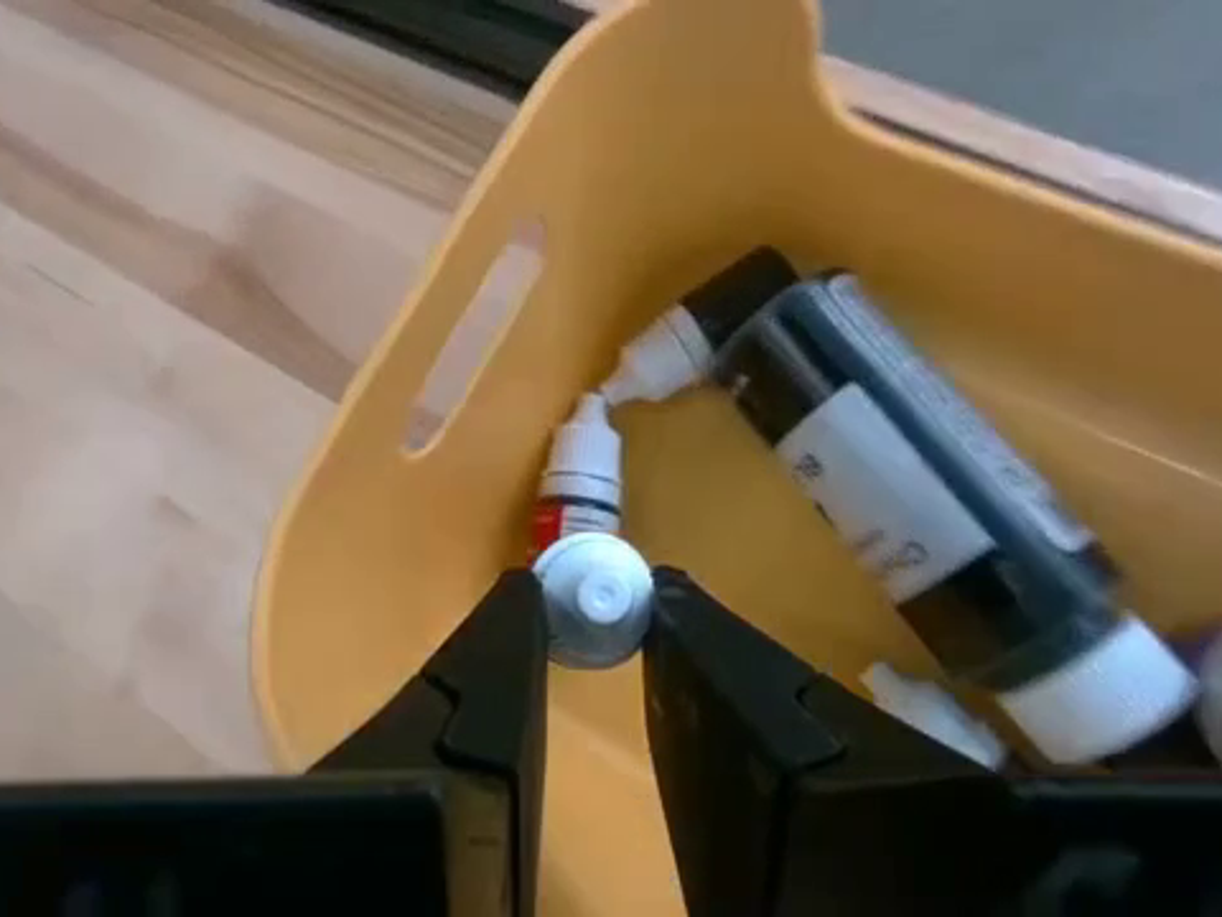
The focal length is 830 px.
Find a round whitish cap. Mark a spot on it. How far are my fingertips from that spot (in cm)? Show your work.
Where the fingertips would meet: at (600, 601), depth ≈ 10.9 cm
Round whitish cap: at (1121, 691), depth ≈ 13.4 cm
Ahead = object depth − fingertip depth = 13.4 − 10.9 = 2.5 cm
Right of the fingertips ≈ 8.9 cm
Down from the fingertips ≈ 1.9 cm
Distance = √(ahead² + right² + down²) = √(2.5² + 8.9² + 1.9²) = 9.4 cm
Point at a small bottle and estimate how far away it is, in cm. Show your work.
Location: (668, 357)
Opposite edges: (613, 404), (785, 261)
Span in pixels = √((785 − 613)² + (404 − 261)²) = 224 px
True span ≈ 4.7 cm
Depth = focal length × true span ÷ span in pixels = 830 × 4.7 ÷ 224 = 17.4 cm
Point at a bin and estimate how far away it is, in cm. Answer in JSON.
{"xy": [1126, 342], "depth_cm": 15.1}
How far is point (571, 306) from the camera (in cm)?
16.2
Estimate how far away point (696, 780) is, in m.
0.08
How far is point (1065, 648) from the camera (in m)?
0.14
